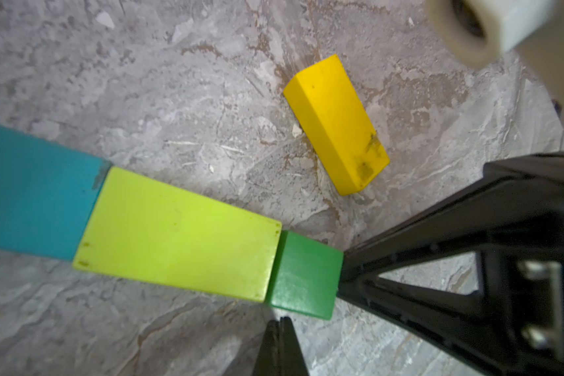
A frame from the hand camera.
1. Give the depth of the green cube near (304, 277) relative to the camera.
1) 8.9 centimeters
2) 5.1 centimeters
1
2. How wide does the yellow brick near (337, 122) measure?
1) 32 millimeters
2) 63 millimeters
1
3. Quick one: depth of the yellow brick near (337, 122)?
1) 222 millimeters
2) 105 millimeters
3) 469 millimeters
2
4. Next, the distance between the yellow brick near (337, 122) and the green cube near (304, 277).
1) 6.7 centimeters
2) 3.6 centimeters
1
